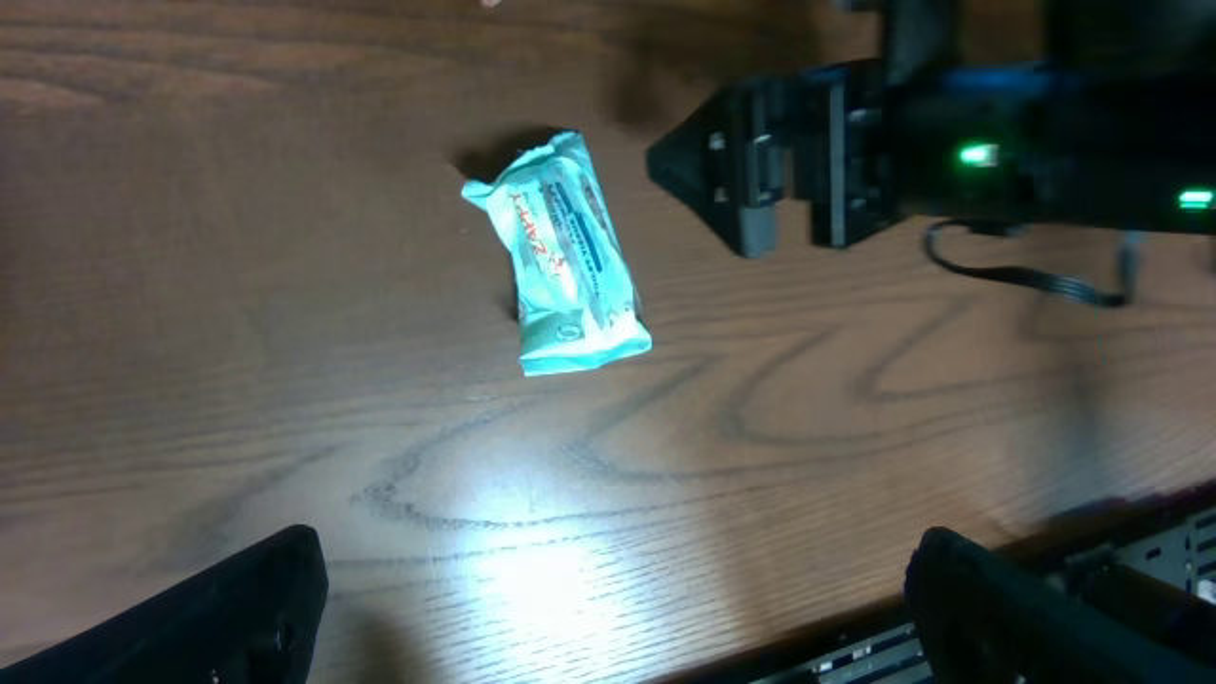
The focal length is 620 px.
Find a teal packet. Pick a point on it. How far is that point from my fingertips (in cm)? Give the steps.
Where the fingertips would meet: at (607, 562), depth ≈ 9.5 cm
Teal packet: at (542, 202), depth ≈ 30.0 cm
Ahead = object depth - fingertip depth = 30.0 - 9.5 = 20.5 cm
Right of the fingertips ≈ -3.4 cm
Down from the fingertips ≈ -10.2 cm
Straight-line distance = sqrt(ahead^2 + right^2 + down^2) = sqrt(20.5^2 + (-3.4)^2 + (-10.2)^2) = 23.1 cm
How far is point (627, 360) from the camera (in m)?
0.364
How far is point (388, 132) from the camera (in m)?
0.317
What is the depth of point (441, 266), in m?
0.331
